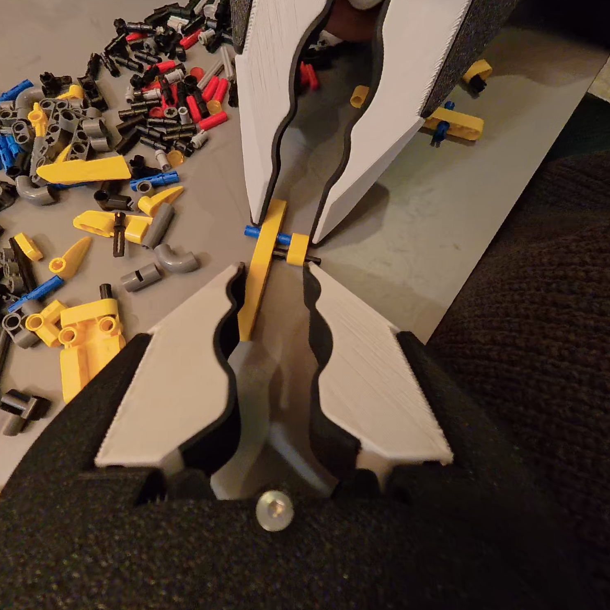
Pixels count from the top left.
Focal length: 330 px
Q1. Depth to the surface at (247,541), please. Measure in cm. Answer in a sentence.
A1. The camera is separated from the surface at (247,541) by 4.8 centimetres.

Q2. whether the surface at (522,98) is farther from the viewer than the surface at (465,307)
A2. yes

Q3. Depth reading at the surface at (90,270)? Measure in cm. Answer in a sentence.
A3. Looking through the camera, the surface at (90,270) is about 14.7 centimetres away.

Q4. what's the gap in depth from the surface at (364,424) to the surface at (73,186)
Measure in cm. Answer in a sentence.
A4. From the viewpoint, the surface at (73,186) is farther than the surface at (364,424) by approximately 8.6 centimetres.

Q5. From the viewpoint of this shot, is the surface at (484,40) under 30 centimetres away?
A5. yes

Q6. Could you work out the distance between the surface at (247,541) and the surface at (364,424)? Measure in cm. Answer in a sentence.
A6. From the surface at (247,541) to the surface at (364,424) it is 3.2 centimetres.

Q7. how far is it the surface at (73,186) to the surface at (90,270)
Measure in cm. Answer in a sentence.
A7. The distance of the surface at (73,186) from the surface at (90,270) is about 4.8 centimetres.

